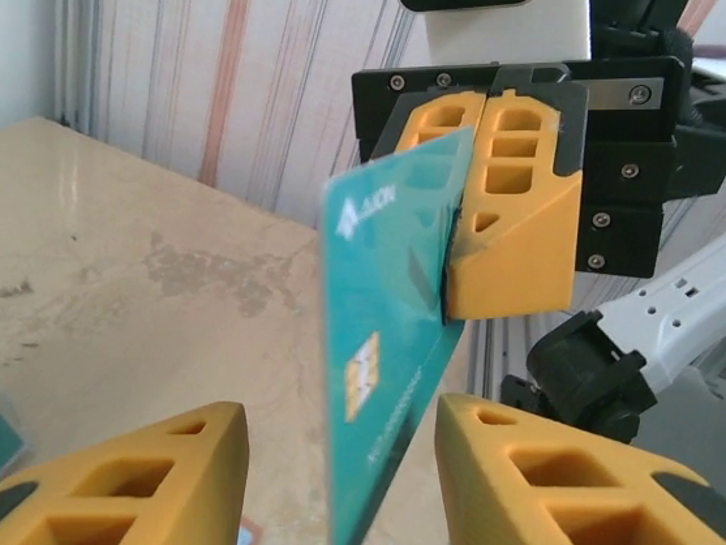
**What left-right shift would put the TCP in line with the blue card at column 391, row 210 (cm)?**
0.9 cm right.

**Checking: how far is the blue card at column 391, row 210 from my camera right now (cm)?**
About 8.3 cm.

